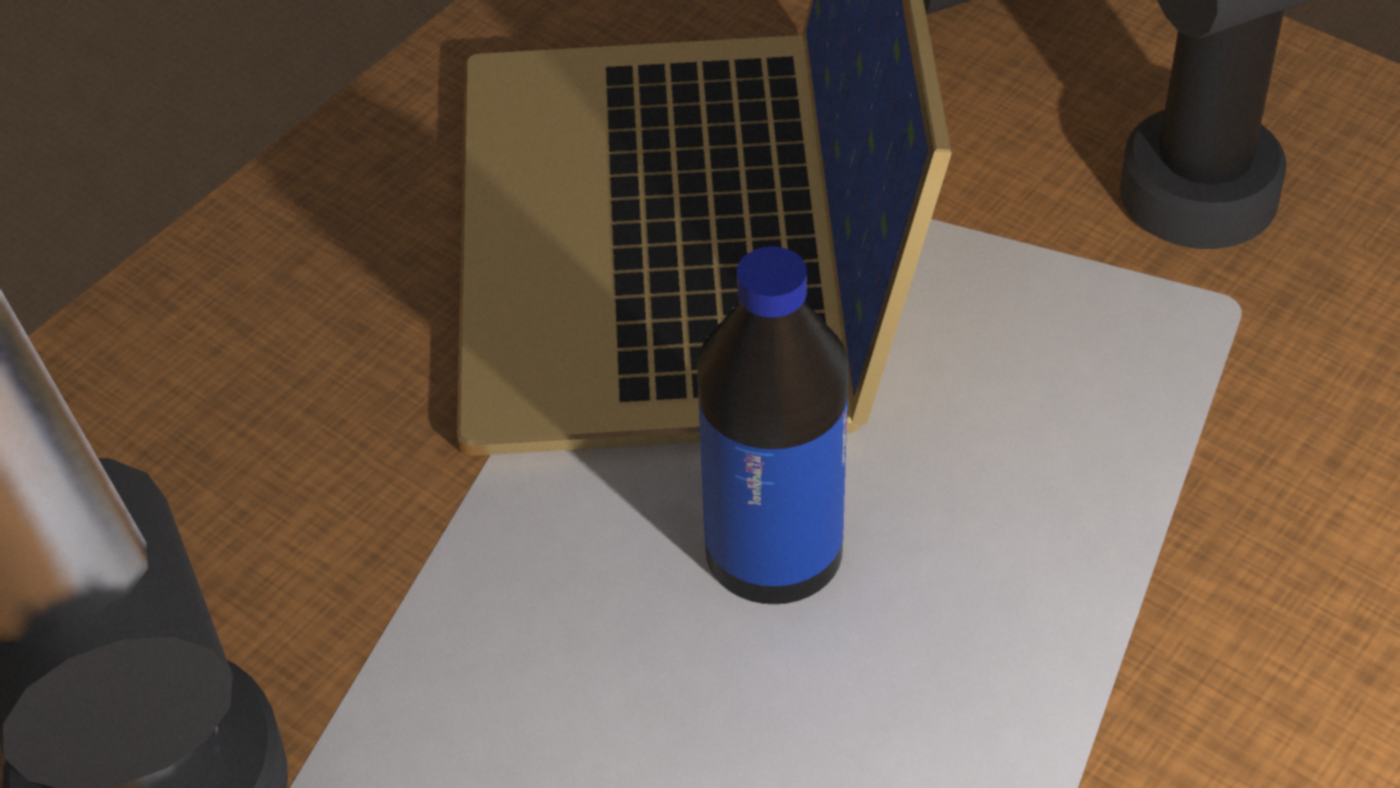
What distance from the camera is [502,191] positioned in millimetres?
1301

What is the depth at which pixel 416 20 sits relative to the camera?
2631 mm

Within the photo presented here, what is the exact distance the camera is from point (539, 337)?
4.022 ft

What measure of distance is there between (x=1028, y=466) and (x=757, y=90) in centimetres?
30.7

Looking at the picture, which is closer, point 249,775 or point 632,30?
point 249,775

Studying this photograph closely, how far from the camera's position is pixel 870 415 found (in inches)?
47.21

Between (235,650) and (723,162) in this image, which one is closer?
(235,650)

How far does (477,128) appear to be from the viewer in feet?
4.38

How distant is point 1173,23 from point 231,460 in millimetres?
532

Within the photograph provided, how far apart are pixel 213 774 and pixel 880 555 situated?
33.6 centimetres

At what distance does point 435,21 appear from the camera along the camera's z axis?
1420 mm

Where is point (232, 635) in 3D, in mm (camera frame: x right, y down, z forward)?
(-226, 116, 1118)

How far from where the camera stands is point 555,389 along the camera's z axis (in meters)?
1.20

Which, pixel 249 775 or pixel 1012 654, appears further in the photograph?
pixel 1012 654

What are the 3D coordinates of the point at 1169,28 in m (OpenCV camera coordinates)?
(0.283, -0.220, 1.396)

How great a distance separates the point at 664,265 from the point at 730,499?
0.22 metres

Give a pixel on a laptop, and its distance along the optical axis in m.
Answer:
(669,209), 1.286 m

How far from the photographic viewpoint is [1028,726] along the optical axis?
3.514 feet
